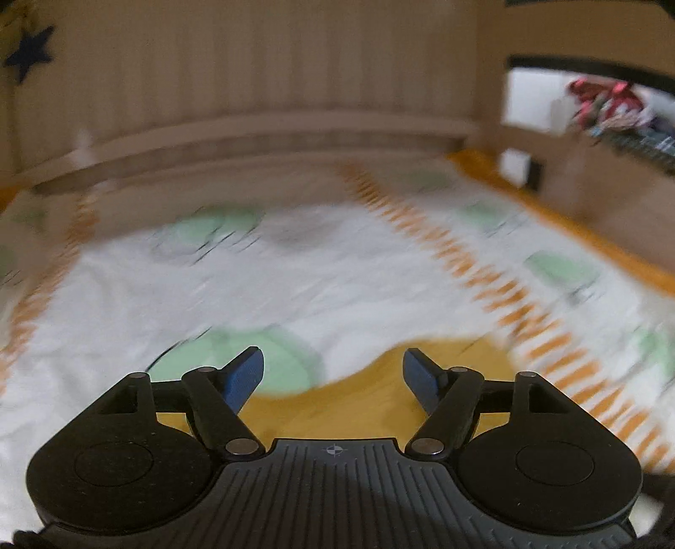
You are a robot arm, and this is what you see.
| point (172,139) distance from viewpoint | 0.780 meters |
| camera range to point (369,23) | 0.752 meters |
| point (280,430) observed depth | 0.257 meters |
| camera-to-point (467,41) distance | 0.816 meters |
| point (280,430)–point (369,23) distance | 1.097 meters |
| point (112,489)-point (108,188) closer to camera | point (112,489) |
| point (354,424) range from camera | 0.258 meters |
